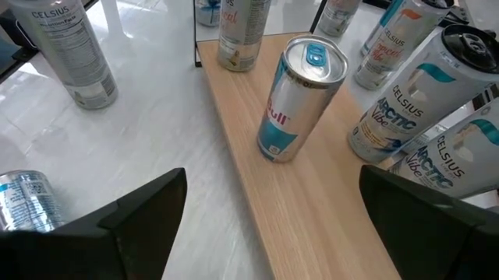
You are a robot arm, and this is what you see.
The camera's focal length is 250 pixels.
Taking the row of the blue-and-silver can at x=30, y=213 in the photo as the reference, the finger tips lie above it.
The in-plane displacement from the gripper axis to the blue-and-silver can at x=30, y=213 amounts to 20.6 cm left and 8.6 cm down.
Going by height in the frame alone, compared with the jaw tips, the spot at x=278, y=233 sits lower.
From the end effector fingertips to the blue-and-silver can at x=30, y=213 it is 24.1 cm.
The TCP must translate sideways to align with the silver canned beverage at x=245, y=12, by 1.5 cm left.
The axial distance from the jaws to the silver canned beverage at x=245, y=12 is 20.3 cm.
